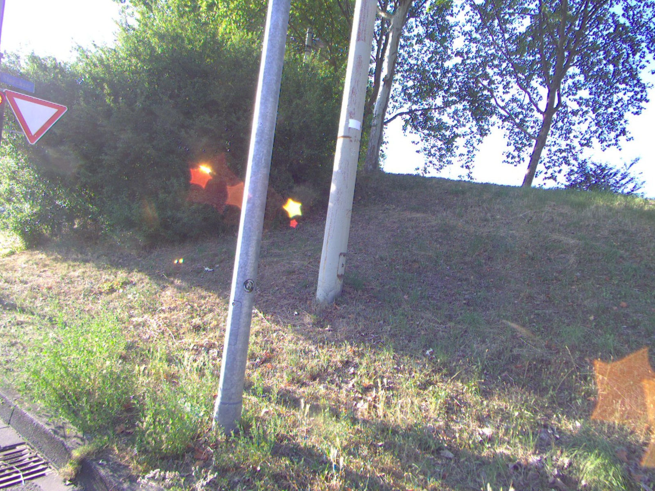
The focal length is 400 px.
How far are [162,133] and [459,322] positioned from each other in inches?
281

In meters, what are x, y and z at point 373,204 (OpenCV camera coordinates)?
(1.30, -1.09, 11.17)

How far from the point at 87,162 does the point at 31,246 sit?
325 centimetres

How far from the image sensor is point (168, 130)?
28.7ft

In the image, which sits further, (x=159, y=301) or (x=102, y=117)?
(x=102, y=117)

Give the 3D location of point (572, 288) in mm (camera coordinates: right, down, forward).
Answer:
(3751, 633, 5938)

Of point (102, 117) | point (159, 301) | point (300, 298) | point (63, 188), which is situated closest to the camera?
point (300, 298)

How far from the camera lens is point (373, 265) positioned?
6.98 meters

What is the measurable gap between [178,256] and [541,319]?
6539 mm

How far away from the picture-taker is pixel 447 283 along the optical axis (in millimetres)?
6286

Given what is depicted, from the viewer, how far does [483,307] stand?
550 cm

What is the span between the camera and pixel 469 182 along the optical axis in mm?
13167

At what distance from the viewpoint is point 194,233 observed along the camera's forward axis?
8913mm

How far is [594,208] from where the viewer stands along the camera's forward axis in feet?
29.5

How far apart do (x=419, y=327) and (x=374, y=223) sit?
4937mm

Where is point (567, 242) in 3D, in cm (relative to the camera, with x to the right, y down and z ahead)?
(464, -6, 754)

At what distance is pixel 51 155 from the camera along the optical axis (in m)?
9.17

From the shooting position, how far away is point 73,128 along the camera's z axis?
9188 millimetres

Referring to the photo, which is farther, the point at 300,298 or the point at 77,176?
the point at 77,176

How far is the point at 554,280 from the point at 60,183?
10.5 m

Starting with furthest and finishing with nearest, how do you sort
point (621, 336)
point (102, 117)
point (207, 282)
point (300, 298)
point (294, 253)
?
point (102, 117) > point (294, 253) > point (207, 282) > point (300, 298) > point (621, 336)

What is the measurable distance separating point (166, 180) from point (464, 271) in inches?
270

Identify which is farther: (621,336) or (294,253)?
(294,253)
